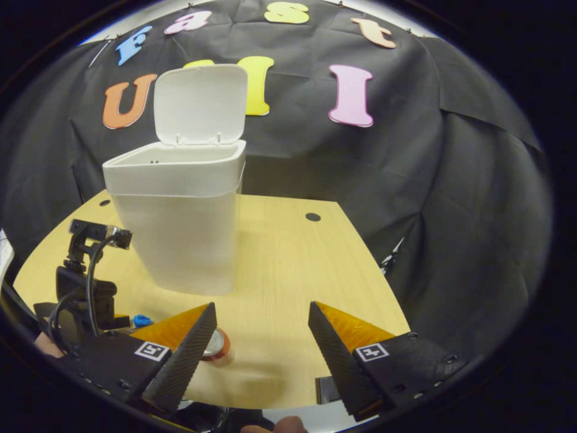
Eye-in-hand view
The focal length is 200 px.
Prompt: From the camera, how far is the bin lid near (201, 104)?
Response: 28.1 cm.

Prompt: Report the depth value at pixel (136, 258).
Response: 35.3 cm.

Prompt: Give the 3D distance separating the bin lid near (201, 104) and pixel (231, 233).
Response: 28.6 cm.

